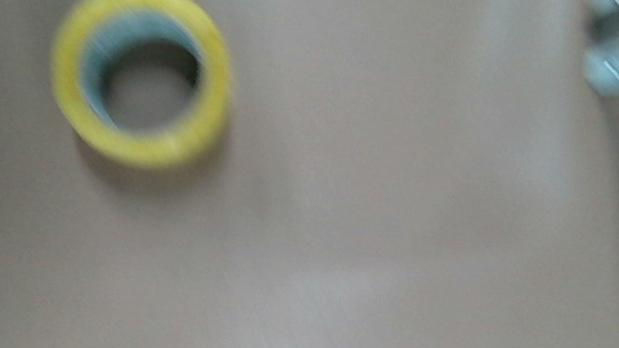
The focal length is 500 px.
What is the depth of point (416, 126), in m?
0.370
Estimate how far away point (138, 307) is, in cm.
35.9
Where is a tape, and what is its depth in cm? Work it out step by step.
Location: (125, 17)
Edges: (52, 76), (229, 76)
Size in pixels = 229 - 52 = 177 px
True size ≈ 11.7 cm
Distance from the camera = focal length × true size / size in pixels = 500 × 11.7 / 177 = 33.1 cm
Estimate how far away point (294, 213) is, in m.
0.365
